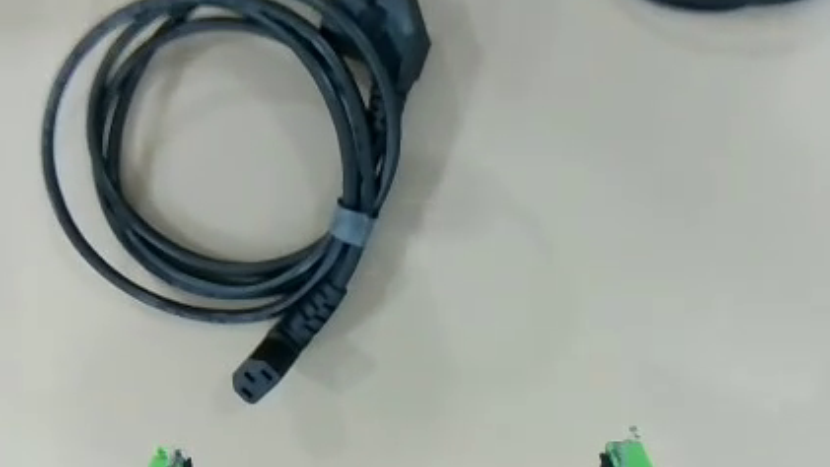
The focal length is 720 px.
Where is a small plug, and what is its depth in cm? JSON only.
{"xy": [381, 4], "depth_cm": 26.4}
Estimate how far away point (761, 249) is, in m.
0.278
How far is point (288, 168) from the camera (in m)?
0.304
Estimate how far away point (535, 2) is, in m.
0.278
